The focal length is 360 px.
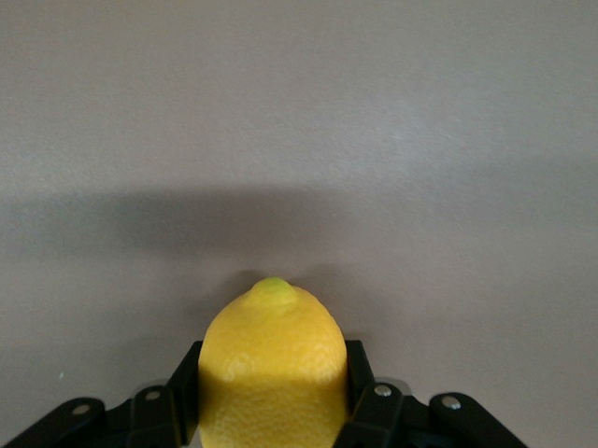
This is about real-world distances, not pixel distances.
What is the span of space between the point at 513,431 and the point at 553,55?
0.181m

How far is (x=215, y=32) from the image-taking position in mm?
157

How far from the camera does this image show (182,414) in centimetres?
11.9

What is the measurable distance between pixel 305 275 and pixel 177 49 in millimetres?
116

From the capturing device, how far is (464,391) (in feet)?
0.581

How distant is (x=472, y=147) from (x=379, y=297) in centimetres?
8.1

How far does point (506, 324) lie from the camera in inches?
6.83

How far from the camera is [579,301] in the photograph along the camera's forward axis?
0.173 meters

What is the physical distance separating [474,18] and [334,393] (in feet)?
0.545

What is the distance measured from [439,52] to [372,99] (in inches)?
1.42

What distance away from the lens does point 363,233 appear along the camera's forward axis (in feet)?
0.550

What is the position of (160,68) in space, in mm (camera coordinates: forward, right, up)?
(158, -62, 69)

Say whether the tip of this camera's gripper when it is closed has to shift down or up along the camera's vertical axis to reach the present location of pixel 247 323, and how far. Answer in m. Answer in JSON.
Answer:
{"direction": "up", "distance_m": 0.024}

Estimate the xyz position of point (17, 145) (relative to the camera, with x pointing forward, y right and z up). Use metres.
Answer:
(0.161, -0.128, 0.036)

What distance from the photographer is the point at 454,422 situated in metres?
0.097

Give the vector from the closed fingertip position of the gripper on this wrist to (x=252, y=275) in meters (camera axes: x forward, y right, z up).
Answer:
(0.006, -0.012, 0.036)

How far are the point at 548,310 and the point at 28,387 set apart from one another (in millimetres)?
255

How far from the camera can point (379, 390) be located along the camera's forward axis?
11.3 cm

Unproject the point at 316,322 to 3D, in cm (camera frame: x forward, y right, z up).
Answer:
(13.5, 0.6, -3.6)

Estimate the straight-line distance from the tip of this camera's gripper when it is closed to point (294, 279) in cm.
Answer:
3.6

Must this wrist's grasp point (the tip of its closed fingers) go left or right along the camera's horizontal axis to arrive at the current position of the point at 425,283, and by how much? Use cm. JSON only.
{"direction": "right", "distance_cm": 7.0}

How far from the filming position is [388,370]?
0.175 meters
